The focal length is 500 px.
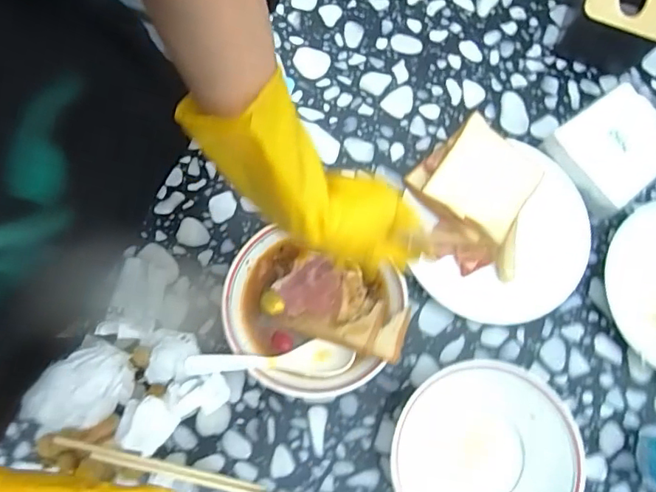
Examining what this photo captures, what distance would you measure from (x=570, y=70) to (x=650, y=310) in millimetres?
333

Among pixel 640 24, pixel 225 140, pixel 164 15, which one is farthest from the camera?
pixel 640 24

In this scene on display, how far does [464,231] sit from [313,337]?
211 mm

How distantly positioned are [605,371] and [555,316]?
8.3 cm

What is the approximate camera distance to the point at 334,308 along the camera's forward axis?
0.528 m

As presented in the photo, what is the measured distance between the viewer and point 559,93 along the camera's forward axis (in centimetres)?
66.8

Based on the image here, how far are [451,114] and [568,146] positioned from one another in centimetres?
15.1

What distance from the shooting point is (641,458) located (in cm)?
56.3

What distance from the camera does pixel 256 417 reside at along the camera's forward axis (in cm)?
57.0

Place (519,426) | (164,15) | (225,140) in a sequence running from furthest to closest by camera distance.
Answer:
(519,426), (225,140), (164,15)

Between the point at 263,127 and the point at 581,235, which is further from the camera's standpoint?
the point at 581,235

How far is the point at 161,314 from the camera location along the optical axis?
1.938 feet

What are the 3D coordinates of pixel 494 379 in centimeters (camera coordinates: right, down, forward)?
(18.3, 14.6, 54.5)

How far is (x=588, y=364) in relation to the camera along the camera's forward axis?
0.586 meters

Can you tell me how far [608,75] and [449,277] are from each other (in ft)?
1.215

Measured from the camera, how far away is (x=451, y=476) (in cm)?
51.8

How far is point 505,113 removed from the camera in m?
0.663

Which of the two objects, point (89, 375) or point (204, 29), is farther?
point (89, 375)

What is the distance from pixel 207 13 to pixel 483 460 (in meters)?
0.491

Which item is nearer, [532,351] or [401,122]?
[532,351]

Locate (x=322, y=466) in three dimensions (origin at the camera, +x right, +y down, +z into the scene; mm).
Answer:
(-7, 245, 557)

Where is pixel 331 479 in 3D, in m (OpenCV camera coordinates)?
(0.004, 0.257, 0.553)

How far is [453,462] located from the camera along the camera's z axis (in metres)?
0.524
